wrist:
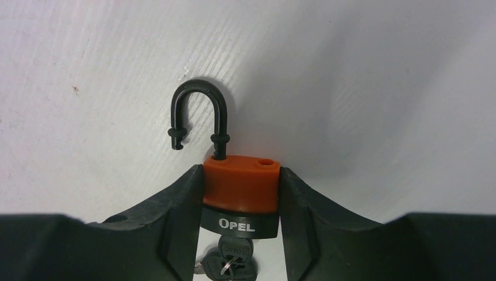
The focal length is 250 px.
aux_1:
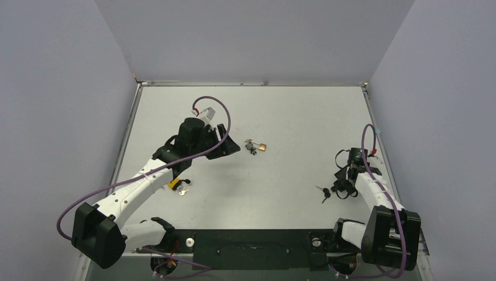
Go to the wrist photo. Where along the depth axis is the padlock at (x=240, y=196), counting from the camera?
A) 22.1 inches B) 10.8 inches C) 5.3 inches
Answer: C
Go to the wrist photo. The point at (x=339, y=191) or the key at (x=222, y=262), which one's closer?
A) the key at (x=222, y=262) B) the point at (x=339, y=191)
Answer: B
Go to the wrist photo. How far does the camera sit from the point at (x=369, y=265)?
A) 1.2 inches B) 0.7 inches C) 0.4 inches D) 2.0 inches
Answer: D
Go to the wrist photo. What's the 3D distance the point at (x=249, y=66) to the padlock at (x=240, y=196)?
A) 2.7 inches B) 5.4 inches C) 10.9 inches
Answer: A
